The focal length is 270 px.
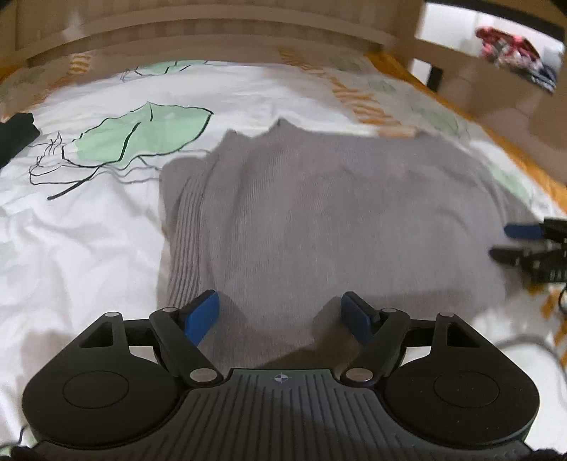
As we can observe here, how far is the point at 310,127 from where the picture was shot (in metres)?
0.360

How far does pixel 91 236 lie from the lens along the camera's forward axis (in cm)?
16.7

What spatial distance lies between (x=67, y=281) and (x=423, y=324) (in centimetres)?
20.8

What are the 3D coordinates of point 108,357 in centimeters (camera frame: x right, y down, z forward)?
(-5.1, 3.6, 6.0)

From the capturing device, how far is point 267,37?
2.846ft

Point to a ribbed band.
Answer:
(187, 231)

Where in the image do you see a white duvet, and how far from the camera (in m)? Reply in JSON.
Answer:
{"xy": [88, 248], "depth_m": 0.159}

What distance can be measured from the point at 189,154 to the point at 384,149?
0.692 ft

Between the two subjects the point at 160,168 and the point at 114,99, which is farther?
the point at 114,99

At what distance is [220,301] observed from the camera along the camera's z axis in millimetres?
132

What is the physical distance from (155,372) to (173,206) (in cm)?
14.5

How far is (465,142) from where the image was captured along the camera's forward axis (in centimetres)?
47.3

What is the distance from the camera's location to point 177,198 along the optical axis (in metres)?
0.187

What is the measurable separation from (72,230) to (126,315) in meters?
0.103

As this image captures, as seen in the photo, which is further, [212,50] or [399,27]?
[399,27]

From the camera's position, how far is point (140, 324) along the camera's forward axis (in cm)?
8.2

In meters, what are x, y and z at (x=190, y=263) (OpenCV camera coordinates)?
(-0.052, 0.016, 0.147)

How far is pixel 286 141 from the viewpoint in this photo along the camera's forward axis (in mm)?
230

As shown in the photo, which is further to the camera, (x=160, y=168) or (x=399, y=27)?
(x=399, y=27)
